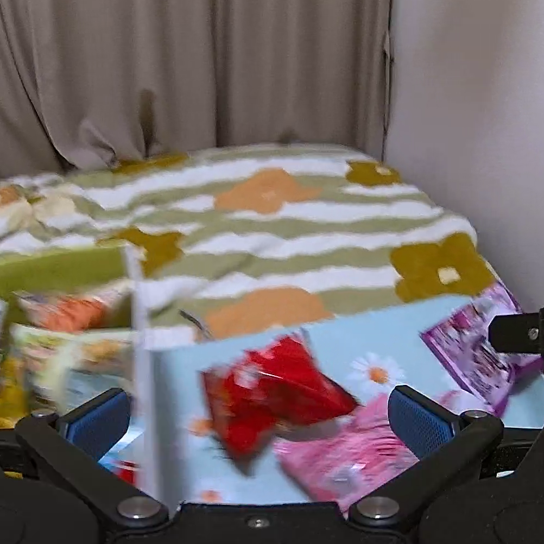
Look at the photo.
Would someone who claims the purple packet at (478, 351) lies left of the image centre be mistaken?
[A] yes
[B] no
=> [A] yes
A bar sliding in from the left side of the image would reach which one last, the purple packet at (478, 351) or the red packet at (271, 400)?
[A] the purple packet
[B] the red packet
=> [A] the purple packet
